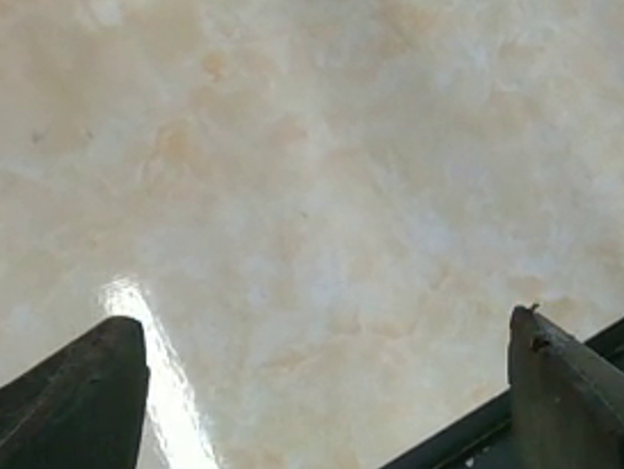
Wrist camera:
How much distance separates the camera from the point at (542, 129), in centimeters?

54cm

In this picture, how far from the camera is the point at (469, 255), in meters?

0.48m

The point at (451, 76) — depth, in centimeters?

51cm

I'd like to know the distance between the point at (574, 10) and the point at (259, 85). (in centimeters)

25cm

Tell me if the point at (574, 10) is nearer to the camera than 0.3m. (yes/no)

no

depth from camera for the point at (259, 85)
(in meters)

0.44m

